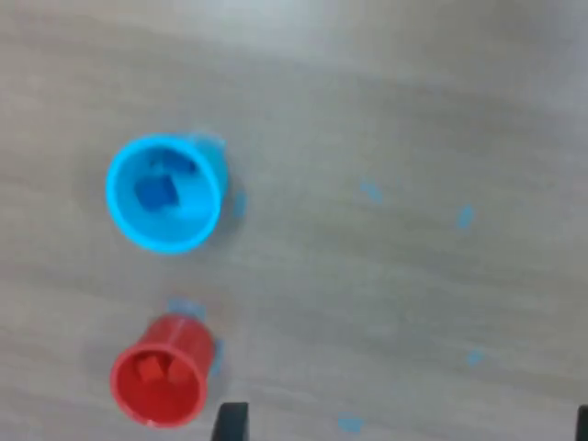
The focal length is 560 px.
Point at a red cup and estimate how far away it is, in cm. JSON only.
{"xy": [158, 377], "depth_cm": 61.2}
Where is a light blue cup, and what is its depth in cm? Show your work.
Position in the image: (166, 179)
Edge pixels: (165, 253), (168, 134)
Apparent span = √((168 - 165)² + (253 - 134)²) = 119 px
True span ≈ 10.6 cm
Depth = focal length · true span / apparent span = 560 · 10.6 / 119 = 49.9 cm
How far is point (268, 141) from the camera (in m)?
0.53
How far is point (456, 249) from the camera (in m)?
0.55
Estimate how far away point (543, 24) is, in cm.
47.0
